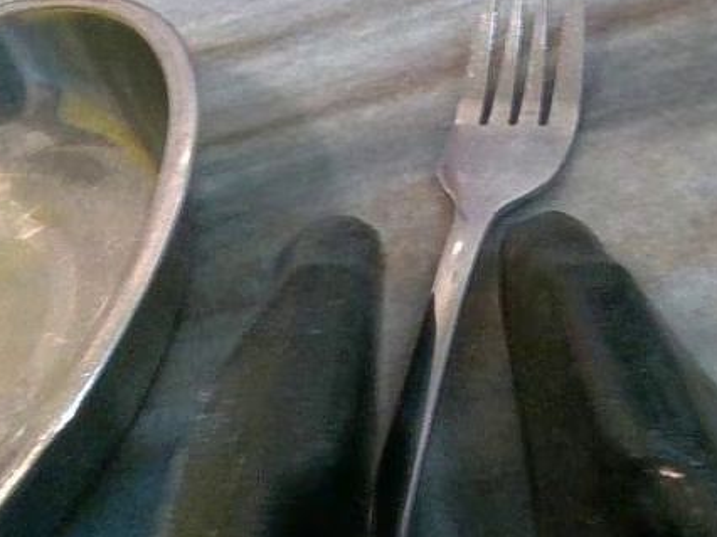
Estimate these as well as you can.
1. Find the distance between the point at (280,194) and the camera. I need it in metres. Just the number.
0.128
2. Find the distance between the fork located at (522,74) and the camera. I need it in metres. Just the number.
0.122
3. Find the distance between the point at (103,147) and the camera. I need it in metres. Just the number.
0.144
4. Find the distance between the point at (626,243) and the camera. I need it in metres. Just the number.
0.095
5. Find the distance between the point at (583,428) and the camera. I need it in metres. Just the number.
0.067
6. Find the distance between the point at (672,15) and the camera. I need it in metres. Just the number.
0.118
